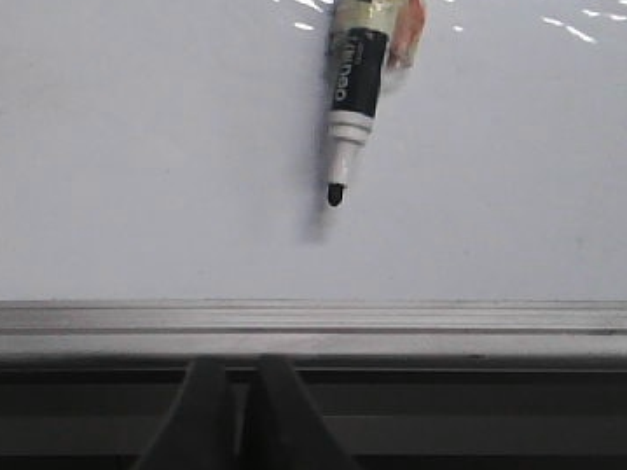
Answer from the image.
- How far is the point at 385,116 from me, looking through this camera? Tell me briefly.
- 0.293 m.
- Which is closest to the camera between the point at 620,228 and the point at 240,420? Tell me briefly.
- Should be the point at 240,420.
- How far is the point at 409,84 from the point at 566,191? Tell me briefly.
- Somewhere around 0.063 m.
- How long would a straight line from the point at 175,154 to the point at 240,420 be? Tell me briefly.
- 0.167 m or so.
